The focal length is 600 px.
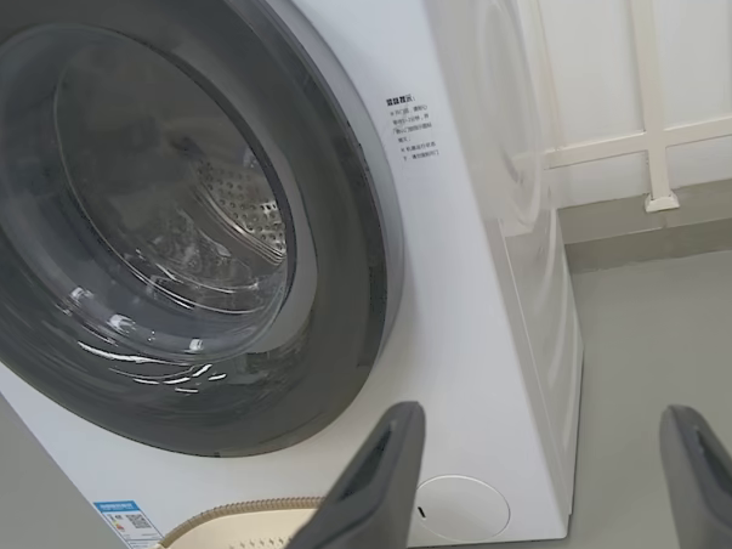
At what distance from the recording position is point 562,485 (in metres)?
0.581

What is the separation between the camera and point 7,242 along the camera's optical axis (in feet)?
2.106

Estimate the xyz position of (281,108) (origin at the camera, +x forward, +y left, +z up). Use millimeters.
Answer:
(436, 54, 110)

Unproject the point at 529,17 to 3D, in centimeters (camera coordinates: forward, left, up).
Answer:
(108.5, -29.6, 47.1)

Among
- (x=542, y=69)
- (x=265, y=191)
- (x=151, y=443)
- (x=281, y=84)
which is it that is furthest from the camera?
(x=542, y=69)

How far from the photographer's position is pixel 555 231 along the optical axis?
778 mm

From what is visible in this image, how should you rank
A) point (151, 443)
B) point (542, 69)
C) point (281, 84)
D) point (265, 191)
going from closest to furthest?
point (281, 84) < point (265, 191) < point (151, 443) < point (542, 69)

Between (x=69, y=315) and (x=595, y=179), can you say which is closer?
(x=69, y=315)

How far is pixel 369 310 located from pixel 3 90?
35.6 cm

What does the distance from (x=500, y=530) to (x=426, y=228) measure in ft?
1.115

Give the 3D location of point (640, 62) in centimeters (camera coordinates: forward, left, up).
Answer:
(102.8, -49.0, 39.1)

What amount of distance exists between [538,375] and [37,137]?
1.628 ft

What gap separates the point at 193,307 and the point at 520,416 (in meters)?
0.341

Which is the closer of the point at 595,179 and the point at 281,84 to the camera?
the point at 281,84

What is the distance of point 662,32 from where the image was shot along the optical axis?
1.050 m

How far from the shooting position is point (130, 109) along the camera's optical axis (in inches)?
22.18

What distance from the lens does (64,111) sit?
594mm

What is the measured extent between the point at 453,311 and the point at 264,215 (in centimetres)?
18.6

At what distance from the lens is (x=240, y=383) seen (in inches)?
22.81

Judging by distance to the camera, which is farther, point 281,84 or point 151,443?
point 151,443

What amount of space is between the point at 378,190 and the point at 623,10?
85.1cm

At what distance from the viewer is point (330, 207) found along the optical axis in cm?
45.5

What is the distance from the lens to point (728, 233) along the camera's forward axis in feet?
3.462
